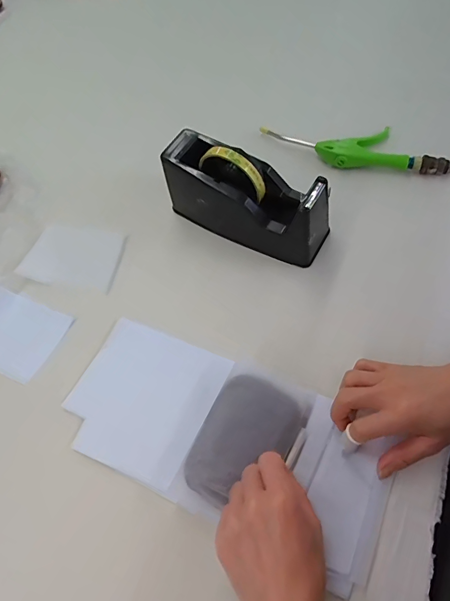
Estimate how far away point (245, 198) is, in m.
0.43
